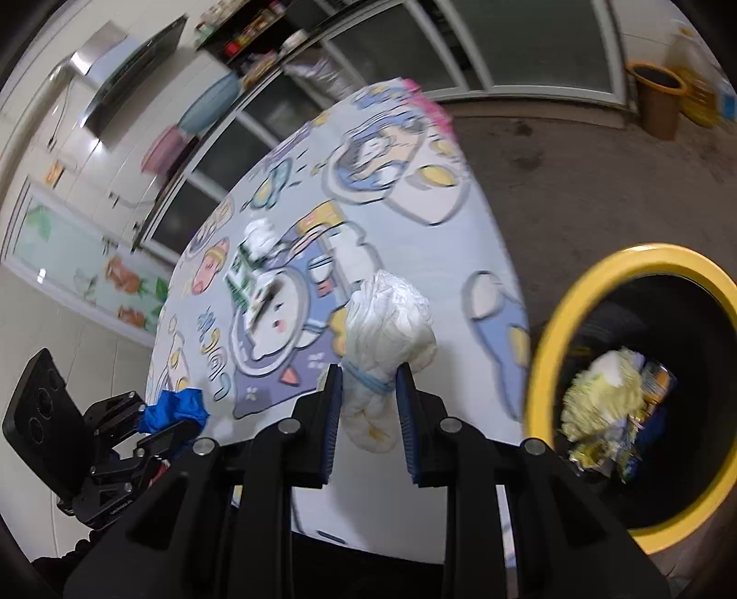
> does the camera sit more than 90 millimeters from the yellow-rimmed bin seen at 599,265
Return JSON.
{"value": true}
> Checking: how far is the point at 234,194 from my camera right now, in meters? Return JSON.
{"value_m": 0.724}
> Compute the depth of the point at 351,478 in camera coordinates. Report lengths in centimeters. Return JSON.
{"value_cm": 19.3}
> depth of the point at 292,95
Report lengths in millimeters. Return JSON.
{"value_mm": 1476}
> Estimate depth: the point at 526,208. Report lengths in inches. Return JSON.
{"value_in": 30.8}
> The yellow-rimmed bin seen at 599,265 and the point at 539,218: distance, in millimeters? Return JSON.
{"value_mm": 677}
